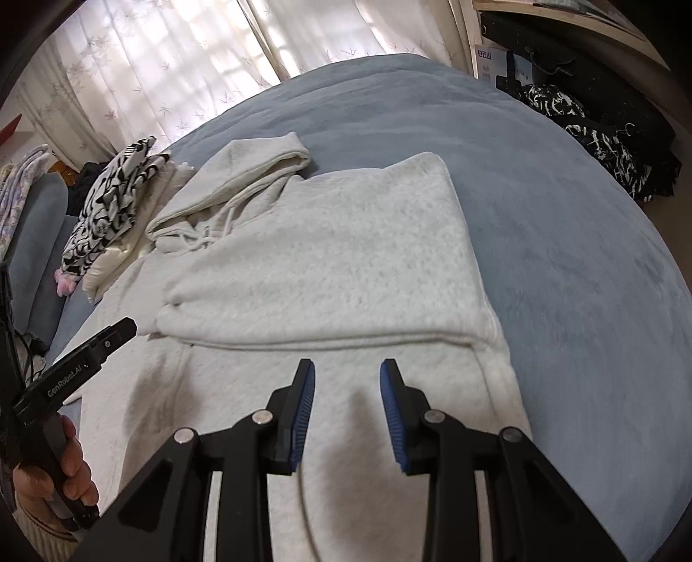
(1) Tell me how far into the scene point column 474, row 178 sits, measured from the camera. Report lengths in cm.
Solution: 25.6 centimetres
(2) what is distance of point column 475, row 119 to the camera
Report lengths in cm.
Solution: 32.6 centimetres
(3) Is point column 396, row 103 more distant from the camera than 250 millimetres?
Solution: yep
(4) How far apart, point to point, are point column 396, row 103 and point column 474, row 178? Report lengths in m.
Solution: 0.304 metres
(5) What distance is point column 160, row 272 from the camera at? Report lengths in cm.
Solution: 34.8 centimetres
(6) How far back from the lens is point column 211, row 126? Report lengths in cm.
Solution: 78.2 centimetres
